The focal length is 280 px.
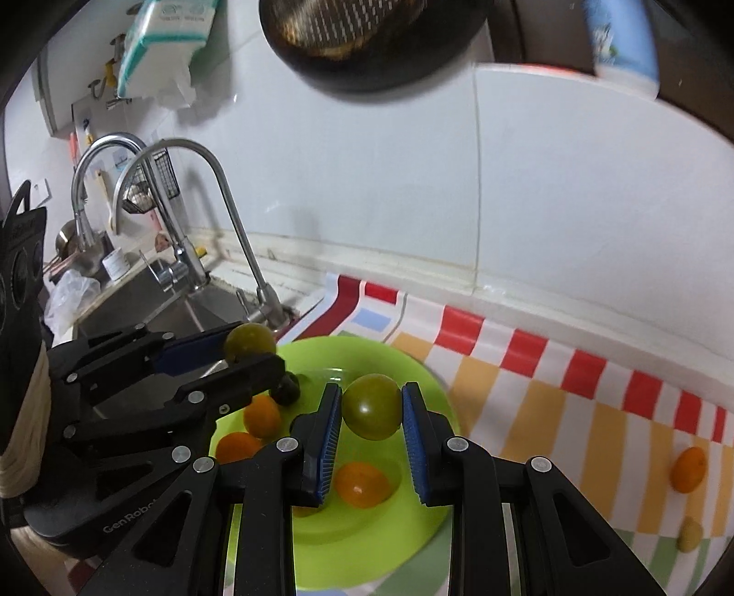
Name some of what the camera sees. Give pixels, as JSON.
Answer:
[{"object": "orange tomato", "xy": [688, 467]}, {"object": "lime green plate", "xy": [414, 375]}]

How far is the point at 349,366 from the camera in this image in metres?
0.251

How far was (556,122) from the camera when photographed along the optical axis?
0.132 m

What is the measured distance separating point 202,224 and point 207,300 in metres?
0.228

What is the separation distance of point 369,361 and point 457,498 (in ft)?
0.618

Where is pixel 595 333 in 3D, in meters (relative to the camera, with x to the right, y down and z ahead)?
(0.201, 0.016, 0.195)

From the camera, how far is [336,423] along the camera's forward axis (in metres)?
0.104

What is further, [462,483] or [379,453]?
[379,453]

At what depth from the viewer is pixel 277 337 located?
320 mm

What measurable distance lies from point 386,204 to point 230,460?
26.4 centimetres

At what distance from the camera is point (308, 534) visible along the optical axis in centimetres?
14.5

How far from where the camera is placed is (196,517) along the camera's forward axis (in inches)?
1.73

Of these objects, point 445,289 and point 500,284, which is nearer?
point 500,284

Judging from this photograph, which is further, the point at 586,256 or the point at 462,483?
the point at 586,256

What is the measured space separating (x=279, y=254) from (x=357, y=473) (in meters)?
0.342

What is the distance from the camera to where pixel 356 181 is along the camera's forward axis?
269 millimetres

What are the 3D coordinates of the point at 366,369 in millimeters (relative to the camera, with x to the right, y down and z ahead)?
(-4, 47, 245)

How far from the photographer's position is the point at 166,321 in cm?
43.3
